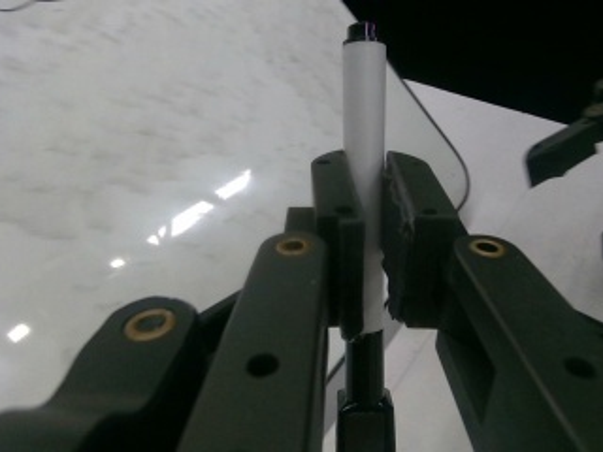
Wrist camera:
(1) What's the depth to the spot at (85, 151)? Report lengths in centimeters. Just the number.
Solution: 19.4
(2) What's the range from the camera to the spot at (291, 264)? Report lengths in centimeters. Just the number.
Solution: 7.5
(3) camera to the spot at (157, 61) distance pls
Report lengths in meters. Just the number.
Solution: 0.224
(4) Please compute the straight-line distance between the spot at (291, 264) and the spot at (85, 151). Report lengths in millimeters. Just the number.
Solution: 158
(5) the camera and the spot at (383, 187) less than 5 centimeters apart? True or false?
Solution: false
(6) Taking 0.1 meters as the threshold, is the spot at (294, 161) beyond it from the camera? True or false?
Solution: true
